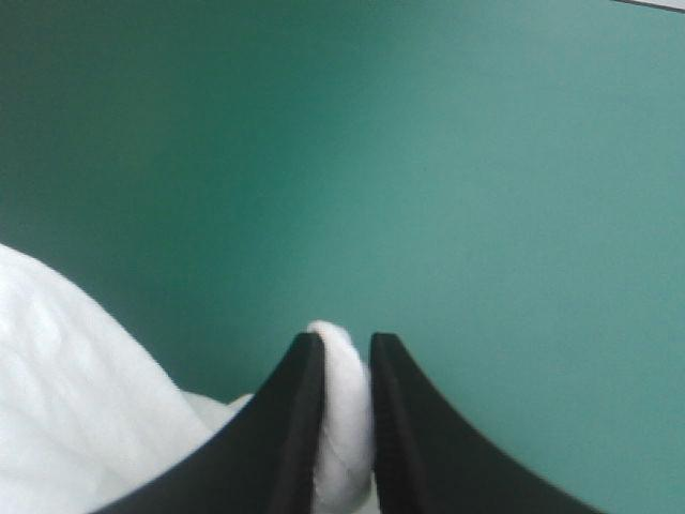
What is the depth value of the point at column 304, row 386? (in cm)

That's 9.3 cm.

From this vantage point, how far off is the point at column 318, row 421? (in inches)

The depth is 4.1 in.

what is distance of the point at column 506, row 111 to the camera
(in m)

About 0.240 m from the camera.

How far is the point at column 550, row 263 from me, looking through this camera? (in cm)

Depth: 21.6 cm.

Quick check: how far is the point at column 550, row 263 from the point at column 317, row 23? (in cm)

It's about 16.2 cm.

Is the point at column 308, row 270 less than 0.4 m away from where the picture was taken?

Yes

